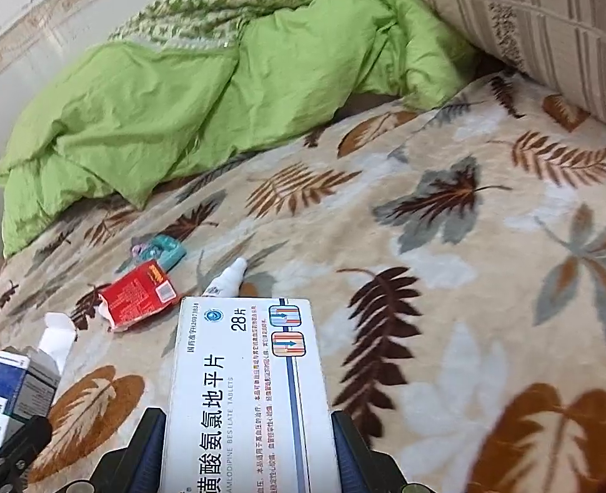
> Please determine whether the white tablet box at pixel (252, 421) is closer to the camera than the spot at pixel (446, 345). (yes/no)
Yes
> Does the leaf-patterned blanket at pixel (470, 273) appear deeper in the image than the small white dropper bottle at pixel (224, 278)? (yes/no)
No
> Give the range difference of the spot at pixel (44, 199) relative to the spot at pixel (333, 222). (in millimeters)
249
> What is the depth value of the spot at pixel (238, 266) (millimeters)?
382
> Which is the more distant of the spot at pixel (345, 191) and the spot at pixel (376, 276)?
spot at pixel (345, 191)
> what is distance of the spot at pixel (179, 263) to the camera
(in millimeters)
453
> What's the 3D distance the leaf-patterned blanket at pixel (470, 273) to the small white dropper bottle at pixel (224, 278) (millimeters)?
222
